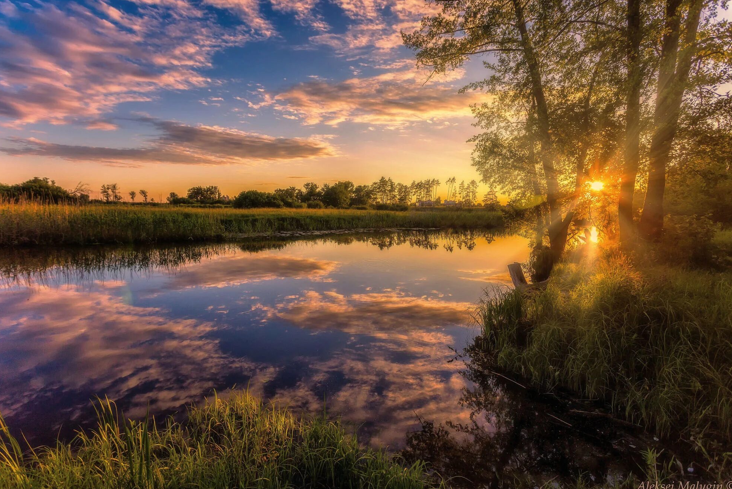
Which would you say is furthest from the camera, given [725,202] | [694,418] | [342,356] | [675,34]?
[725,202]

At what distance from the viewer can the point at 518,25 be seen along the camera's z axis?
1069 centimetres

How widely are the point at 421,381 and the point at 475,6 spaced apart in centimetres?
1261

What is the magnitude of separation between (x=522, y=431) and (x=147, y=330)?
7.27 meters

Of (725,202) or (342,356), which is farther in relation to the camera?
(725,202)

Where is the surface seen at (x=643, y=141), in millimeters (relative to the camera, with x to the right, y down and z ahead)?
(7841, -2890, 8671)

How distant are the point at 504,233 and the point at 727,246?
21804 millimetres

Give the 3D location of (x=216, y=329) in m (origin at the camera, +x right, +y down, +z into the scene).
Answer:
(-3.33, 1.90, 6.71)

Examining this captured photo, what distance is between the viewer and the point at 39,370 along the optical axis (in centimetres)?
483

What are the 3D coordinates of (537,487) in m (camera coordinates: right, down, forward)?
(1.67, 2.37, 2.96)

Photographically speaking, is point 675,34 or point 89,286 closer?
point 675,34

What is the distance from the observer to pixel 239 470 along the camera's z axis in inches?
104

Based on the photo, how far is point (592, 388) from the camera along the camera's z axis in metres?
4.37

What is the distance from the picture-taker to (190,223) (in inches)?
775

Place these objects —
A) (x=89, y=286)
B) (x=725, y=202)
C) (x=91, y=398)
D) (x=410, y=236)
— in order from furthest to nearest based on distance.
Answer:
(x=410, y=236) → (x=725, y=202) → (x=89, y=286) → (x=91, y=398)

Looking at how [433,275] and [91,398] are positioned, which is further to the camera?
[433,275]

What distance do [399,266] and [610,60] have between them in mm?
9733

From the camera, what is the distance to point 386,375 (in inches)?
202

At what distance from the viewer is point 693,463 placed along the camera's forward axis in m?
3.04

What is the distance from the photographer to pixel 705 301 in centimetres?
458

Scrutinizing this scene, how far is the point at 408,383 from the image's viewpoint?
4.92m

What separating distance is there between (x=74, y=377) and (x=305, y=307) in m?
4.65

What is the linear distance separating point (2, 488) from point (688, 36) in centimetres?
1295
